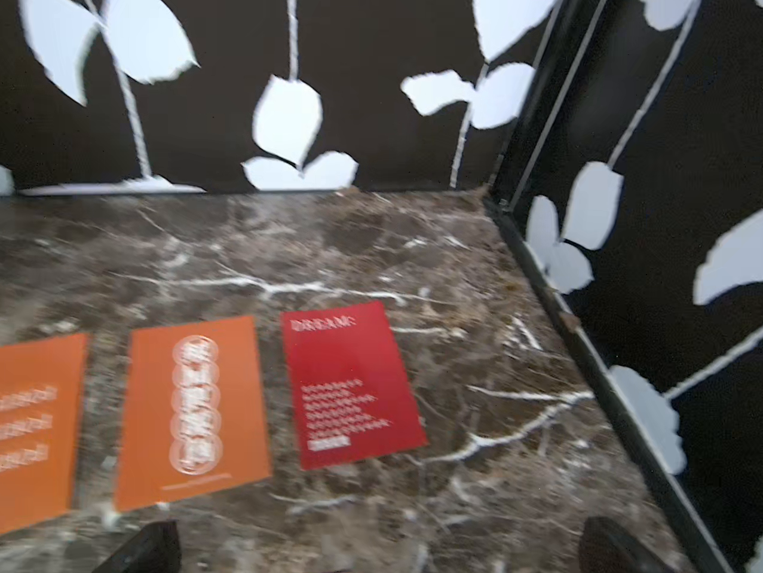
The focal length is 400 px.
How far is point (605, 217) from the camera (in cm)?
44.3
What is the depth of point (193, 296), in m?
0.376
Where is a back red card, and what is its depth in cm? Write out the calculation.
Location: (351, 383)
Opposite edges: (341, 306), (364, 458)
Size in pixels = sqrt((364 - 341)^2 + (458 - 306)^2) = 154 px
Physical size: about 13.7 cm
Distance = focal length * physical size / size in pixels = 400 * 13.7 / 154 = 35.6 cm
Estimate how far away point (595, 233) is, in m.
0.457
